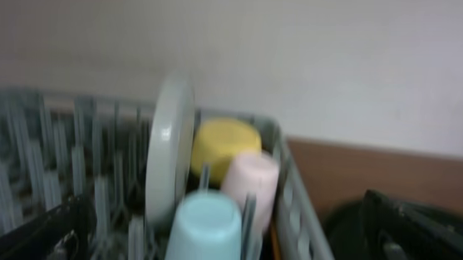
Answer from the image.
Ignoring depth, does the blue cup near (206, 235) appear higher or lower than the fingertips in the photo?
lower
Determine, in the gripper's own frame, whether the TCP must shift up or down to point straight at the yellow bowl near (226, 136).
down
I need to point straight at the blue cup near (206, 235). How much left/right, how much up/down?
left 0.018m, then down 0.108m
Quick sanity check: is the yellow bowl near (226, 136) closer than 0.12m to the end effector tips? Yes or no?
no
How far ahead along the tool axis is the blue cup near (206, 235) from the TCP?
0.075m
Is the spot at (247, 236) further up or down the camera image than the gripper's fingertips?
down
